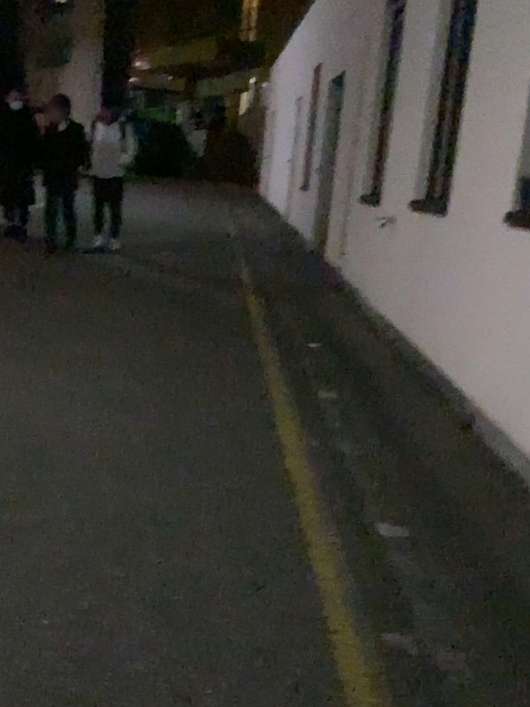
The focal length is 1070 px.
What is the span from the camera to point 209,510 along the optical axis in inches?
161

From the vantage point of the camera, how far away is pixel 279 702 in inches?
107

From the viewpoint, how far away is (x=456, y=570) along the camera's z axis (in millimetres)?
3670

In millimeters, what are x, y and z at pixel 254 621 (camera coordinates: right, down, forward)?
(-29, 806, 3183)

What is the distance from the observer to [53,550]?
3.53 metres

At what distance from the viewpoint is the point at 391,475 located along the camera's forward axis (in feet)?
15.3

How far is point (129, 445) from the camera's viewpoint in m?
4.77

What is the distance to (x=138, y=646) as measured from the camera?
293cm

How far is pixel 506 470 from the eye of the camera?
481cm

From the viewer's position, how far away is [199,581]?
343cm
